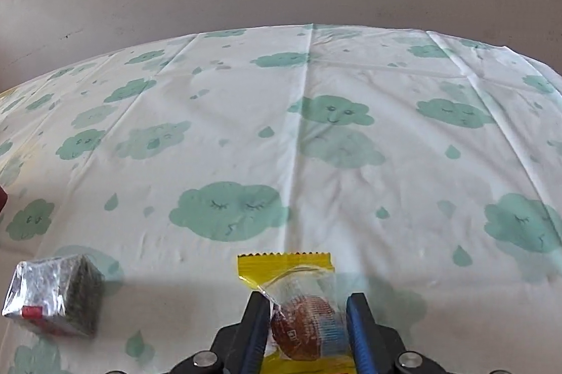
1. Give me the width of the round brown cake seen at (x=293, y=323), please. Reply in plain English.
The round brown cake seen at (x=293, y=323) has a width of 1.8 cm.
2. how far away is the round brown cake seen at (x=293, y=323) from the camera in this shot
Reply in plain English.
The range from the camera to the round brown cake seen at (x=293, y=323) is 10.2 cm.
